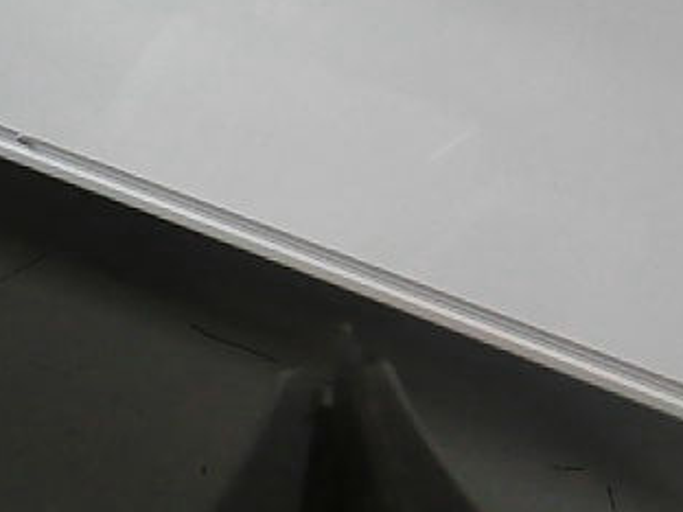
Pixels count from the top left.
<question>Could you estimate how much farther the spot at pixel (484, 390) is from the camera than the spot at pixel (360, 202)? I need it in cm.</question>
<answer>70.9</answer>
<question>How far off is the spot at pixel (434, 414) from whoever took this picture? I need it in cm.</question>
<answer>119.6</answer>
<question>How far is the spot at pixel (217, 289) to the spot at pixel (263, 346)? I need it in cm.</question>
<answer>8.8</answer>
